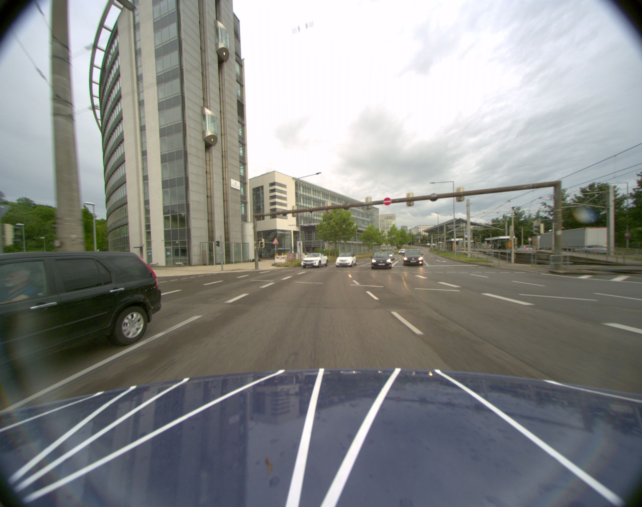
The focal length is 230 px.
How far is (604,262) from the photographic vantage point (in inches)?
780

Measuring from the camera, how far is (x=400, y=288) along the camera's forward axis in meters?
9.76

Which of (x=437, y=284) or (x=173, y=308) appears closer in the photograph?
(x=173, y=308)

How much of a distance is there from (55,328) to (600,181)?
226ft

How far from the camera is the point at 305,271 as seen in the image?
62.1ft

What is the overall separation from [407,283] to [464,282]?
260 cm

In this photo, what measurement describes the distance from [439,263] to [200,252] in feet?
92.7

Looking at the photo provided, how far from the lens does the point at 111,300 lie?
3.74 metres

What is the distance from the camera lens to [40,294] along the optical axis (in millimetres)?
3054

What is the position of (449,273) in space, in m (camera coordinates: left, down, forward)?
(-8.26, 1.10, 14.59)

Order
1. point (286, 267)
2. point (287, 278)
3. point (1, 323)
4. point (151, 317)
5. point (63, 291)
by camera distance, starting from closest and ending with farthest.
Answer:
point (1, 323)
point (63, 291)
point (151, 317)
point (287, 278)
point (286, 267)

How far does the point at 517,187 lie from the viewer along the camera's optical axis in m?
13.9

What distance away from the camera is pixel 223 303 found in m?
7.76

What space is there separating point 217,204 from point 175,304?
27.9 metres

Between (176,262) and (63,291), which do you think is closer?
(63,291)

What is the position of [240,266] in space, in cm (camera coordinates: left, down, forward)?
(975, 120, 2682)

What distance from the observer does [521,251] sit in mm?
37275

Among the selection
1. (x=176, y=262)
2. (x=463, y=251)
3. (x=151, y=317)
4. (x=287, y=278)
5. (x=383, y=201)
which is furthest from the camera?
(x=463, y=251)

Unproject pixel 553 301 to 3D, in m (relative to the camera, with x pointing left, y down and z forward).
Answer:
(-6.87, 1.34, 6.69)

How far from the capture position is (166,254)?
30.5m

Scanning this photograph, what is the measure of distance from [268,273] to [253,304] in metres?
10.8

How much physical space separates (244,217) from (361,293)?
35.4 meters

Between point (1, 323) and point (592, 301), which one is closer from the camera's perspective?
point (1, 323)
